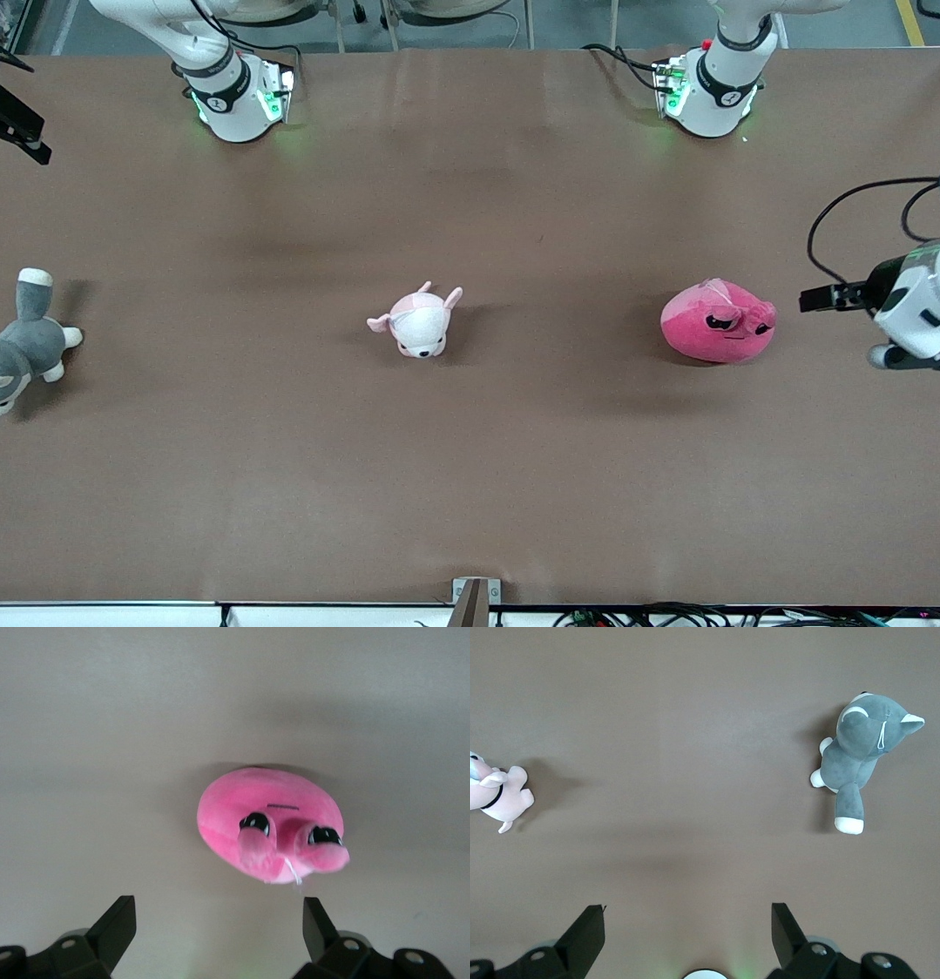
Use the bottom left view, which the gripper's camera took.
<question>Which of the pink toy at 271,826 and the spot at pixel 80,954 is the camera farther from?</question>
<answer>The pink toy at 271,826.</answer>
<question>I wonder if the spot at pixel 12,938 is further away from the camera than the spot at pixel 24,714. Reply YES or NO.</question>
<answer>YES.</answer>
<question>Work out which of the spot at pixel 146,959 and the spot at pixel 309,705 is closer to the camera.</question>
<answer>The spot at pixel 309,705.</answer>
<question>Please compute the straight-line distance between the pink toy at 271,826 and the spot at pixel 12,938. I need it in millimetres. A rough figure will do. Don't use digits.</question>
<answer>Six hundred five millimetres.</answer>
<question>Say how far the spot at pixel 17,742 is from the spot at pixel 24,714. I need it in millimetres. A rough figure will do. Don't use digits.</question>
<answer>Forty-seven millimetres.</answer>
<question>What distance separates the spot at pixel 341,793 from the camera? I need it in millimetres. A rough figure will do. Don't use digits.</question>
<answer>Four hundred forty-five millimetres.</answer>
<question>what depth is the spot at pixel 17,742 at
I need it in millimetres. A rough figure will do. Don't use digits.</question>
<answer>Four hundred fifteen millimetres.</answer>
